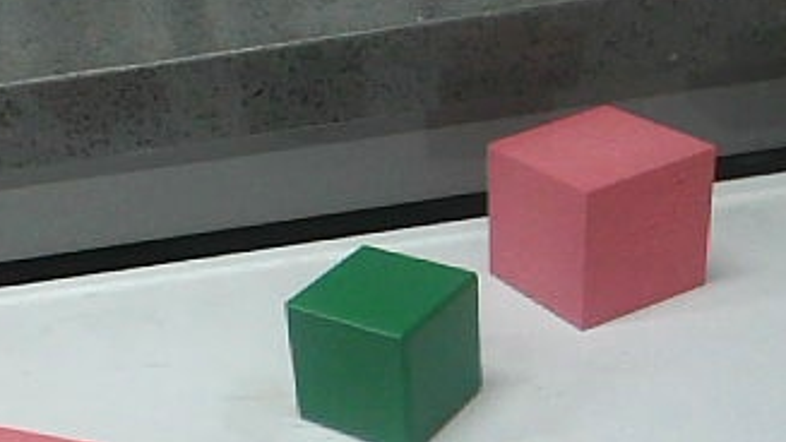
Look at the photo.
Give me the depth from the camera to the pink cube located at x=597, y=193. Roughly 42.6 cm.
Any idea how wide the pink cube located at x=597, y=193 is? Roughly 8.1 cm.
